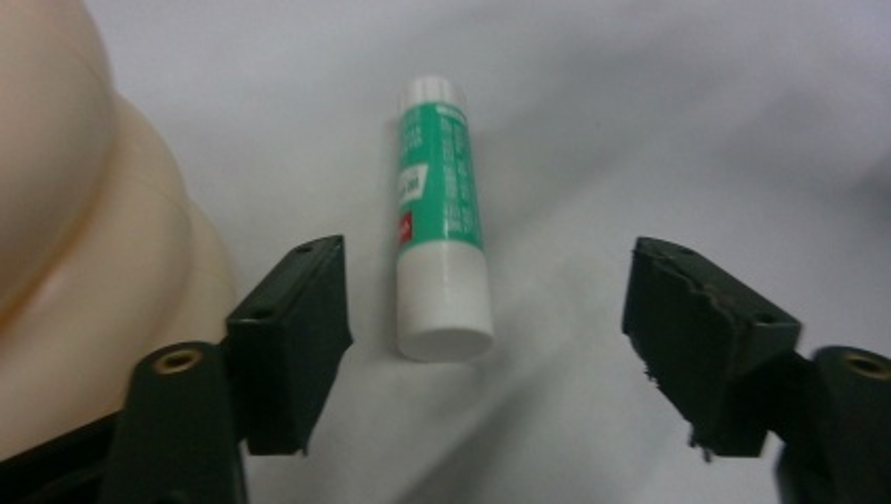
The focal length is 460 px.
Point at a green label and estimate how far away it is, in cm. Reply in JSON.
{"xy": [438, 190], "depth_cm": 13.4}
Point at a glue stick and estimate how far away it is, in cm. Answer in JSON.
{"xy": [444, 311], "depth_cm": 11.5}
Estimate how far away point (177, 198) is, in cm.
9.5
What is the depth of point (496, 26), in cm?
22.5
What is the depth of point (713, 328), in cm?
7.2
